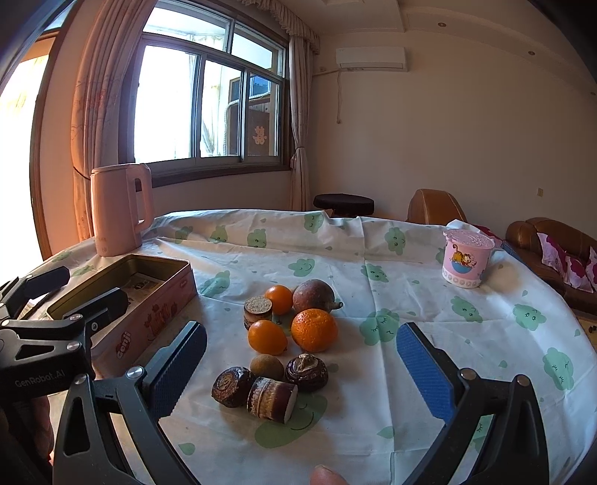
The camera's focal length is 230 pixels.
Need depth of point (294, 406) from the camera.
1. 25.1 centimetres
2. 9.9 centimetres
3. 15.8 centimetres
3.
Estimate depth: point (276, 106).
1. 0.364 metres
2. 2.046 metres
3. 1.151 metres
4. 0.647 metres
2.
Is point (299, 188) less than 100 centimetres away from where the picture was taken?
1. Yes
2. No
2.
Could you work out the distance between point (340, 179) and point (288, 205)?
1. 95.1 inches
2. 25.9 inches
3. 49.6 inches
2.
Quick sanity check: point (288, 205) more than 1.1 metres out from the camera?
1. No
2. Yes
2.
